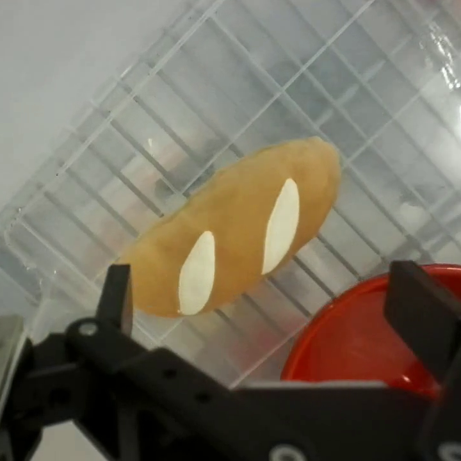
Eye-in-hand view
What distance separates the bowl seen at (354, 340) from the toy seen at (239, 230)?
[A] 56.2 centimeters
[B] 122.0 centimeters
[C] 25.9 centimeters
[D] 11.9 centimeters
D
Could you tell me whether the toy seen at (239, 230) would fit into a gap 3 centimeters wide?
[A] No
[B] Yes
A
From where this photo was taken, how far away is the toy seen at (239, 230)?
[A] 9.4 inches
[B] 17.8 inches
A
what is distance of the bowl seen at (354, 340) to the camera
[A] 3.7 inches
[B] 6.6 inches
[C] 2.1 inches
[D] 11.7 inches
D
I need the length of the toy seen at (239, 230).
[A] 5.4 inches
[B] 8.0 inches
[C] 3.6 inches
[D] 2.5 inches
A
